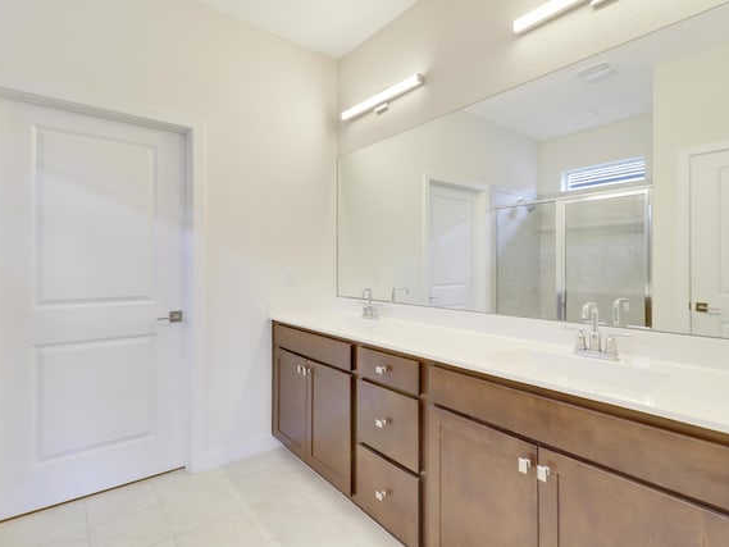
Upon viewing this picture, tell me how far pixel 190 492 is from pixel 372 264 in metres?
1.61

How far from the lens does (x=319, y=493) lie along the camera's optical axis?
210cm

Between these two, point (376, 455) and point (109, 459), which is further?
point (109, 459)

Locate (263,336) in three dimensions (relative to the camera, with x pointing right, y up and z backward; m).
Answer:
(-0.63, -0.39, -2.56)

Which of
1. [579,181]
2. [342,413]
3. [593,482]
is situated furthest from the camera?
[342,413]

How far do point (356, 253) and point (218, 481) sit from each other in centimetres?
156

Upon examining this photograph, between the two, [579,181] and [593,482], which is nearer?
[593,482]

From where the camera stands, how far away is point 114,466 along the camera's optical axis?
2142 mm

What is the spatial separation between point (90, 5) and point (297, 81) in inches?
44.3

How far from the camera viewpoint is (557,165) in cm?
169

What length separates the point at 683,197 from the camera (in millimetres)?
1310

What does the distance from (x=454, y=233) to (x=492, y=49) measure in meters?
0.88

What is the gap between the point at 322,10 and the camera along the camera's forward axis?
2.31 meters

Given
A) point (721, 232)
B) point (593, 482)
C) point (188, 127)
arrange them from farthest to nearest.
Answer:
point (188, 127) → point (721, 232) → point (593, 482)

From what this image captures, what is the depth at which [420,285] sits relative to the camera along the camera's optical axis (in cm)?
228

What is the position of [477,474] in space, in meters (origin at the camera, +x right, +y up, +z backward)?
(0.37, -0.66, -1.32)

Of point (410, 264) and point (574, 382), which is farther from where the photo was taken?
point (410, 264)

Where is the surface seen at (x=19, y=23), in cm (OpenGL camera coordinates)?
(-152, 111, -183)

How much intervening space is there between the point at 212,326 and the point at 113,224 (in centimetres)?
73

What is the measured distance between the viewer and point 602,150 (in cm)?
153

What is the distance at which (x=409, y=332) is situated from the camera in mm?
2089

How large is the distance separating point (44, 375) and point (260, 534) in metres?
1.27

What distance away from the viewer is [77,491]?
2.04 m
